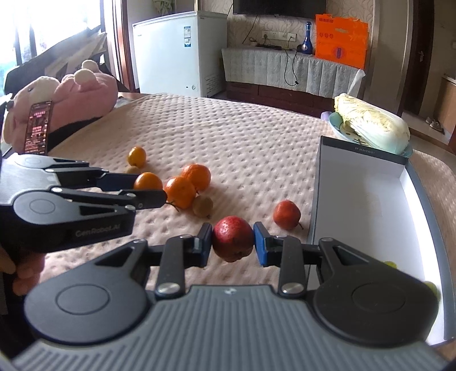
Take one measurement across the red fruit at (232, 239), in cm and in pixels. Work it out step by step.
Real size ≈ 2.9 cm
Endpoints: (224, 217), (240, 259)
Size in pixels = √((240 − 224)² + (259 − 217)²) = 45 px
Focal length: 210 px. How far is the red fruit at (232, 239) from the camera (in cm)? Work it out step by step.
Depth = focal length × real size ÷ size in pixels = 210 × 2.9 ÷ 45 = 13.5 cm
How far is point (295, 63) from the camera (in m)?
1.457
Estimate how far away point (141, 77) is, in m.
1.952
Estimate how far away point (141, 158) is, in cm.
31.7
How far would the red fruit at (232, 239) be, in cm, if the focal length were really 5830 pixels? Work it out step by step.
Depth = focal length × real size ÷ size in pixels = 5830 × 2.9 ÷ 45 = 375.7 cm
